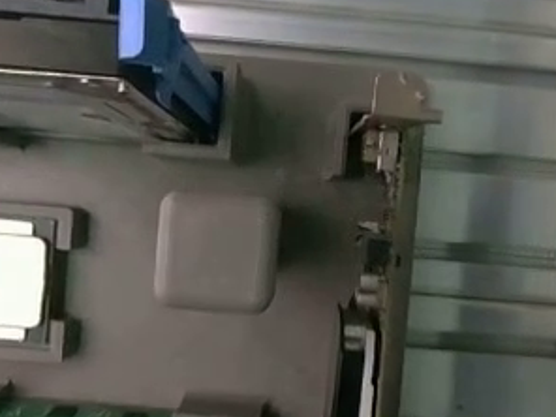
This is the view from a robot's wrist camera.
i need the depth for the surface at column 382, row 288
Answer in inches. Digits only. 9.6
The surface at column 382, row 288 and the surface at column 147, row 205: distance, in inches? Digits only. 4.8
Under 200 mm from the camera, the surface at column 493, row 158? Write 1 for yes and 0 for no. 0
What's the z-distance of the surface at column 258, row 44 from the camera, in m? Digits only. 0.328
